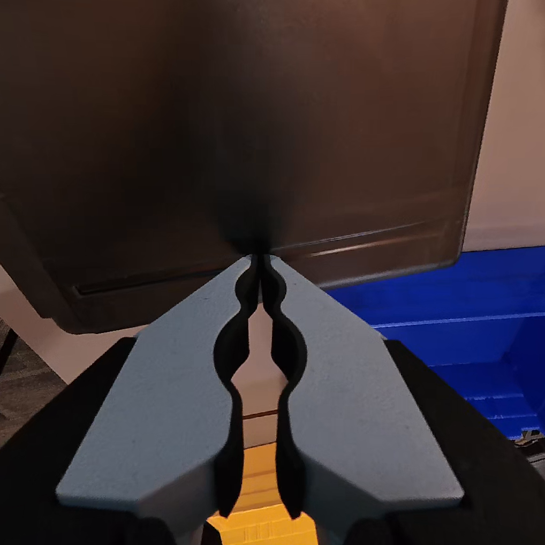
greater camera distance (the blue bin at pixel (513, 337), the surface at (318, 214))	The blue bin at pixel (513, 337)
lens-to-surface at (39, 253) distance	0.145 meters
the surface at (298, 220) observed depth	0.146 meters
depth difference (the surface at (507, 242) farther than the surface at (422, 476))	0.374 meters
